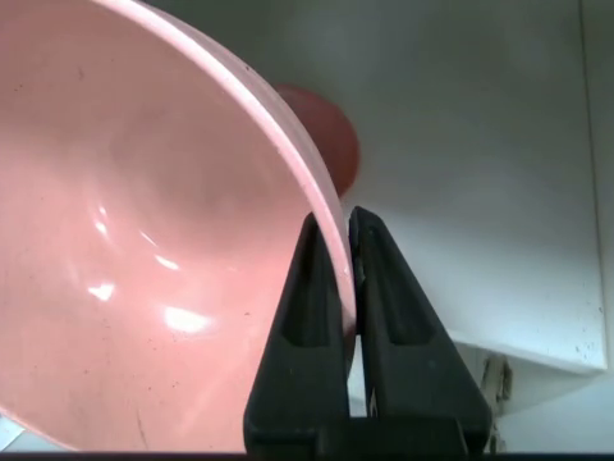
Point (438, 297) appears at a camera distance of 263 millimeters.
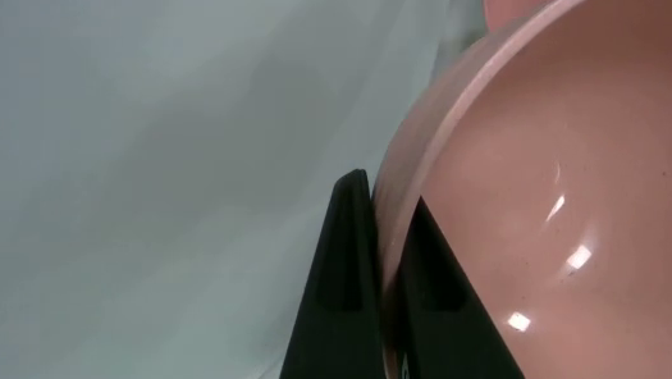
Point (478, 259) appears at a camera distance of 152 millimeters.
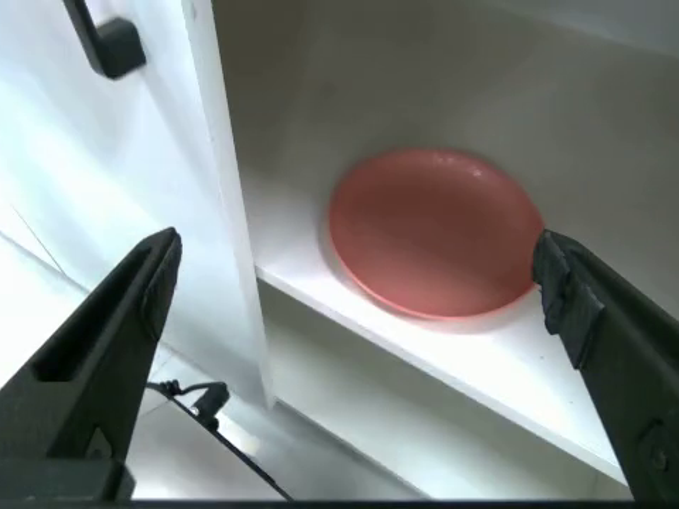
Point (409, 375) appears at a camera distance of 541 millimeters.
